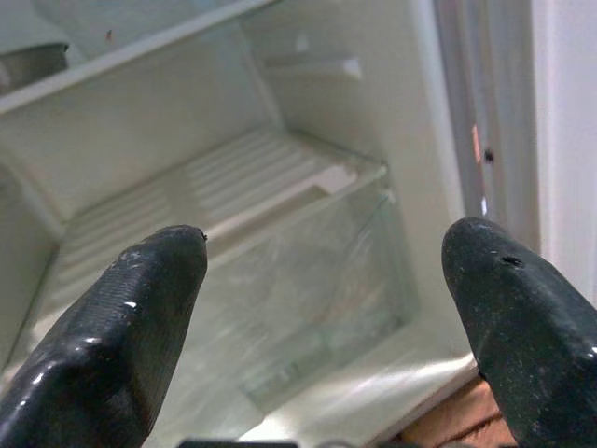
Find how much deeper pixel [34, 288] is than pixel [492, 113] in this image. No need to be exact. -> approximately 138 mm
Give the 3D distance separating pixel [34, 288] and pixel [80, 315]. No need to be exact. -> approximately 396 mm
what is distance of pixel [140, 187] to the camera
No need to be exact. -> approximately 497 mm
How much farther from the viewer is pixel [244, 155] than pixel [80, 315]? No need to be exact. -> approximately 399 mm
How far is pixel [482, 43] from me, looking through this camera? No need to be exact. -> approximately 220 mm
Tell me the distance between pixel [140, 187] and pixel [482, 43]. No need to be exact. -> approximately 424 mm
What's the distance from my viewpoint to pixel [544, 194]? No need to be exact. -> approximately 237 mm
